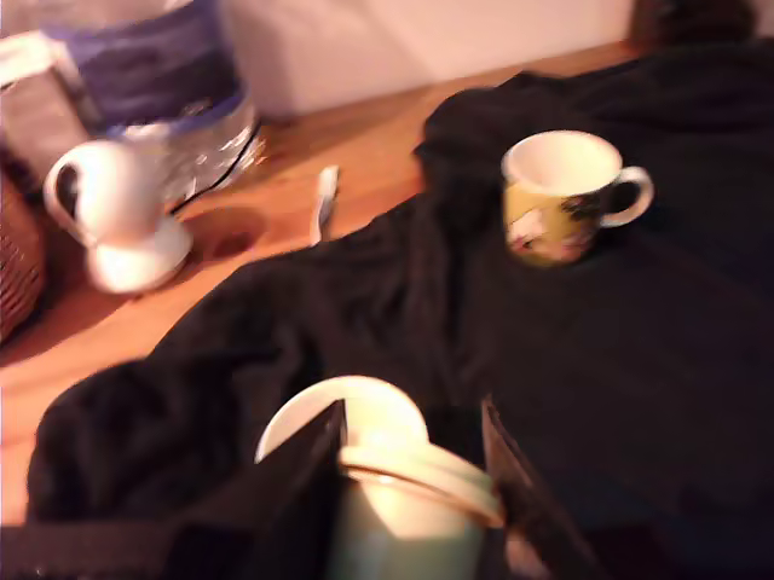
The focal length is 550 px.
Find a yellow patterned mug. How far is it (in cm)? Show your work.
Position in the image: (562, 199)
Opposite edges: (527, 137), (594, 235)
Span in pixels = √((594 - 527)² + (235 - 137)²) = 119 px
Real span ≈ 9.2 cm
Distance = focal length · real span / span in pixels = 550 · 9.2 / 119 = 42.5 cm
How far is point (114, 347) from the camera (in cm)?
42.9
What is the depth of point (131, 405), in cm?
34.9
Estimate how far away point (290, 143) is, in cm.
62.1
